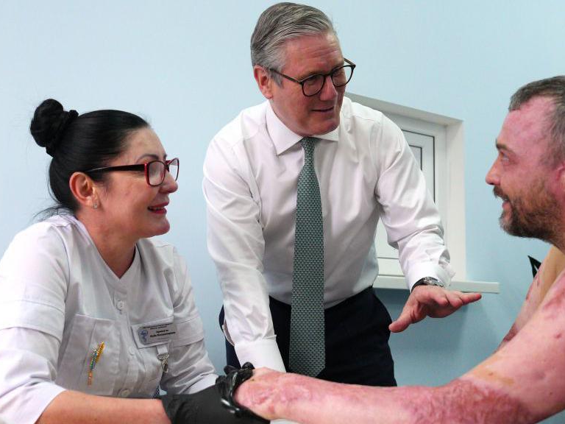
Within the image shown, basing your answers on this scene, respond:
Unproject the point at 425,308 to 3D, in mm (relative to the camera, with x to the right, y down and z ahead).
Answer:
(355, 240, 1733)

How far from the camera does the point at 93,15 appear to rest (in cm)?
248

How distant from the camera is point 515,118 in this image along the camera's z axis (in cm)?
132

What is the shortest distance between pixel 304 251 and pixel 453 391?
3.06ft

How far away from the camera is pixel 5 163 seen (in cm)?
227

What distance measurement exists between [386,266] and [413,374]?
52 centimetres

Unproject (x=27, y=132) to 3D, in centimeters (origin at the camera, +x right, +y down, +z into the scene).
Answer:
(-83, -26, 231)

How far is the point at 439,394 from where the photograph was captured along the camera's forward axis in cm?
106

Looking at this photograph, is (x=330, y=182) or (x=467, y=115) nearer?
(x=330, y=182)

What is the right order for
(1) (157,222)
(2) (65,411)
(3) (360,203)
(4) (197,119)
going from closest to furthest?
(2) (65,411)
(1) (157,222)
(3) (360,203)
(4) (197,119)

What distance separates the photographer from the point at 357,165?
2.09m

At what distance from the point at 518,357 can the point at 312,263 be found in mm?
939

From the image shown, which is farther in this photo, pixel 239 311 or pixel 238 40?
pixel 238 40

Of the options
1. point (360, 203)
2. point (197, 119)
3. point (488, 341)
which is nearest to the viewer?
point (360, 203)

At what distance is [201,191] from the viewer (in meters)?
2.60

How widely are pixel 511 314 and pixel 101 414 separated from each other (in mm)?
2768

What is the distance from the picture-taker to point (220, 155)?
2036mm

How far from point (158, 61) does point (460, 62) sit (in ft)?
5.60

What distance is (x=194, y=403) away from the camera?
4.14 ft

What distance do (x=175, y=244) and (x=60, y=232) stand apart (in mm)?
922

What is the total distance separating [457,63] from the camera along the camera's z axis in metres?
3.57

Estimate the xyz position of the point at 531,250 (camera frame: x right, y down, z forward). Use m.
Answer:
(1.35, 0.21, 3.75)
